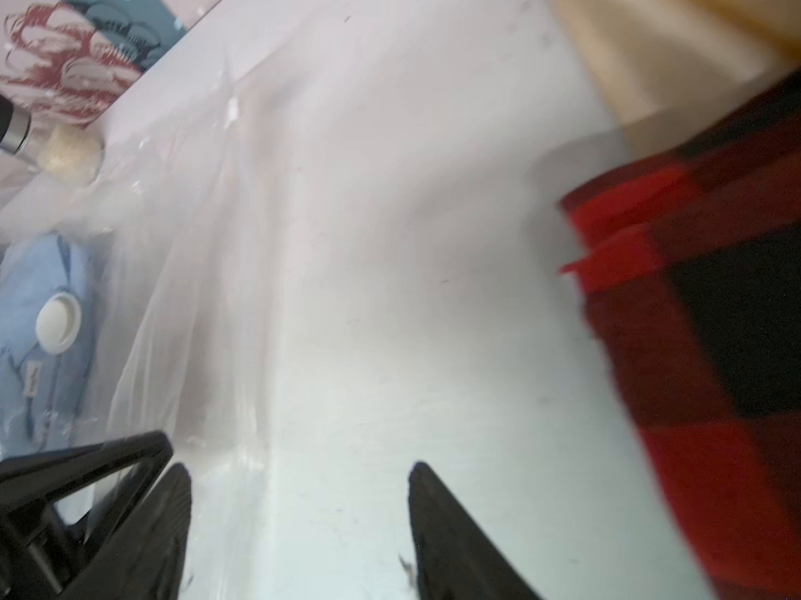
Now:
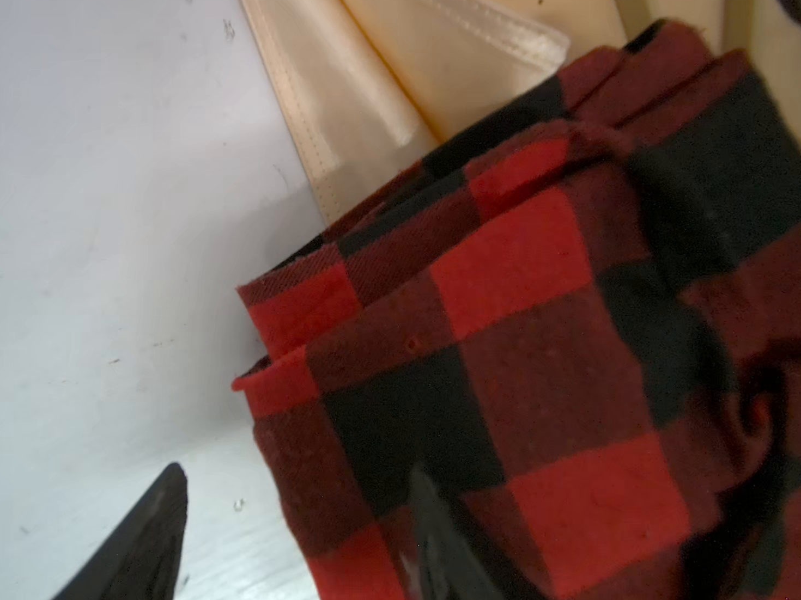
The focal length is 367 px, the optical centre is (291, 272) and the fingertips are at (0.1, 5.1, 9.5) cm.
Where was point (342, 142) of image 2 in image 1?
[662, 95]
